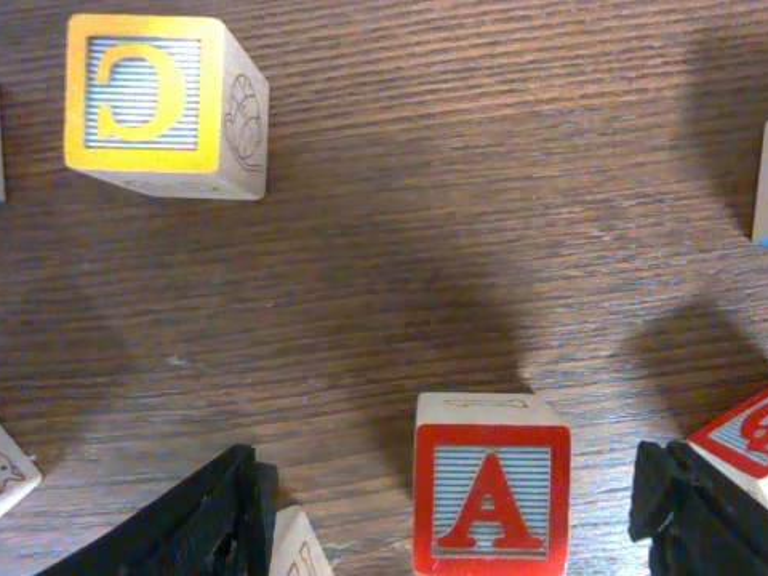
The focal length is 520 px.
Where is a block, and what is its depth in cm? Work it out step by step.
Position in the image: (168, 88)
Edges: (65, 103), (268, 110)
Apparent span = sqrt((268 - 65)**2 + (110 - 103)**2) = 203 px
True span ~ 4.3 cm
Distance from the camera = focal length * true span / apparent span = 520 * 4.3 / 203 = 11.0 cm
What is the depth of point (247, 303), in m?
0.134
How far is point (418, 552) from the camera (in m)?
0.101
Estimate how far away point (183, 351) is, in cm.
13.4
